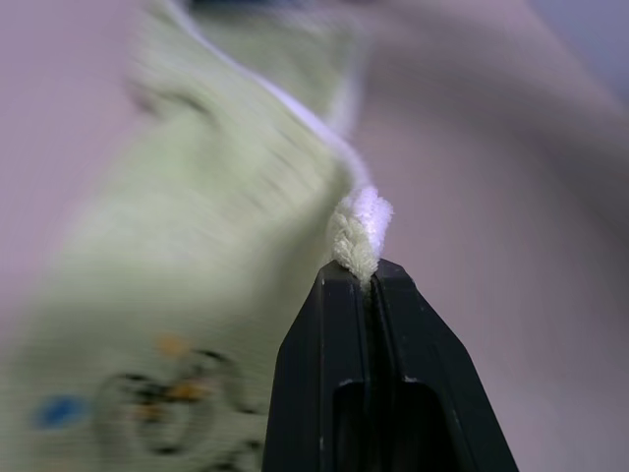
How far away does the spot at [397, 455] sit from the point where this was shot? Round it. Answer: That's 6 centimeters.
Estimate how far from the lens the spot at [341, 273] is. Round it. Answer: Maybe 8 centimeters.
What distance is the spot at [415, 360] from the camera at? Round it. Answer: 6 centimeters or so.
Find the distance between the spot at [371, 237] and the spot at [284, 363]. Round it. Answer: Roughly 4 centimeters in a straight line.
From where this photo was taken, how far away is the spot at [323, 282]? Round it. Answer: Somewhere near 8 centimeters.
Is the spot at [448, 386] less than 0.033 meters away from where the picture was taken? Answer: Nope.
